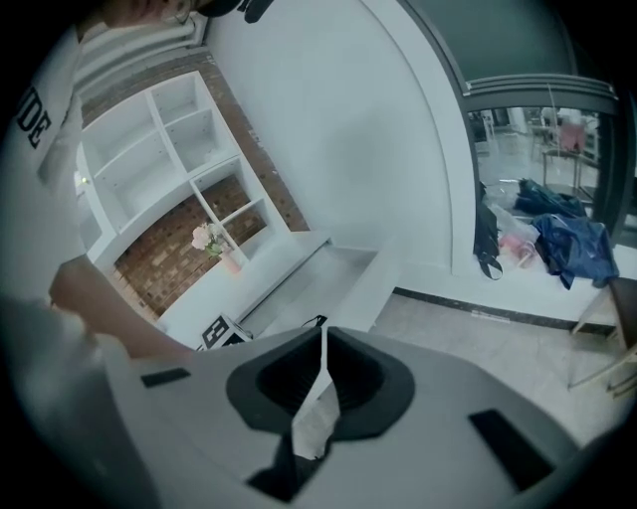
[request] From this vantage point, how far off is point (x=413, y=302) in inches? Number only.
[reply] 36.8
[request] How far back from the lens is point (x=406, y=292) in inches? Number only.
[reply] 38.3
[request] Measure point (x=406, y=292) to point (x=293, y=174), straight line. In inches, please. Number only.
[reply] 45.6
[request] please estimate depth for point (x=331, y=183)
In inches, please. Number only.
[reply] 32.3
[request] closer one? point (x=291, y=139) / point (x=285, y=294)
[reply] point (x=285, y=294)
[request] Is point (x=293, y=174) less than 67 inches out from the lens? Write 1 for yes and 0 for no.
[reply] 1
